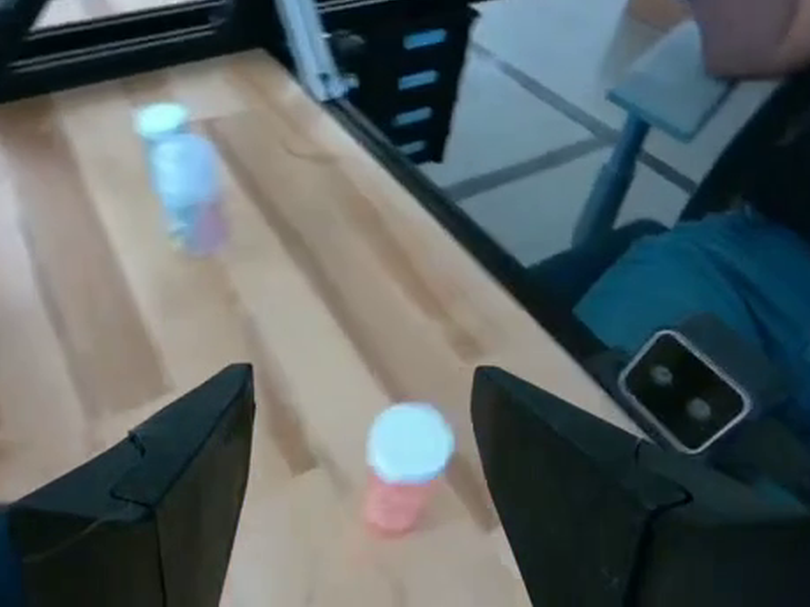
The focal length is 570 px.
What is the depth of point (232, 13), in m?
0.467
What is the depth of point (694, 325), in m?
0.229
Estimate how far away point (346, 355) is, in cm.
28.2
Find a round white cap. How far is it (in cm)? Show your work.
Location: (410, 433)
Edge pixels: (367, 443), (452, 443)
Size in the image = 452 - 367 = 85 px
Actual size ≈ 2.7 cm
Distance from the camera = focal length × actual size / size in the image = 570 × 2.7 / 85 = 18.1 cm
